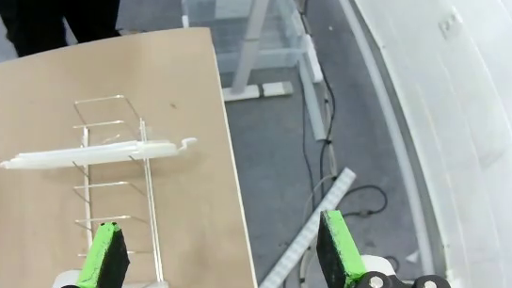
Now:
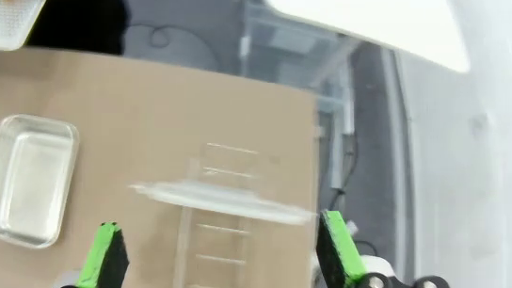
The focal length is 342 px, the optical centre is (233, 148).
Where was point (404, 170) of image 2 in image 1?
[389, 101]
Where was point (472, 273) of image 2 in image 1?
[491, 184]
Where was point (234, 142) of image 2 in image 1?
[123, 100]
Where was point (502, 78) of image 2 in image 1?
out of view
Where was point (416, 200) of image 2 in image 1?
[411, 127]
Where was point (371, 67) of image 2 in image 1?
[325, 9]
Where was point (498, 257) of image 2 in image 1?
[511, 158]
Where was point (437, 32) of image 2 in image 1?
out of view
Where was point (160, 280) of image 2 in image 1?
[74, 259]
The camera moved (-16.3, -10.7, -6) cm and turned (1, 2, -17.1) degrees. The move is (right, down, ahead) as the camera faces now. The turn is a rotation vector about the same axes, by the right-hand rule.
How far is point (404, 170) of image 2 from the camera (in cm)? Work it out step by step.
Match in image 1: (389, 101)
Lens distortion: too large to triangulate
Depth by eye ≈ 183.7 cm
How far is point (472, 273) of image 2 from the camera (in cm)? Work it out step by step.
Match in image 1: (491, 184)
Lens distortion: too large to triangulate
Depth by eye ≈ 128.0 cm
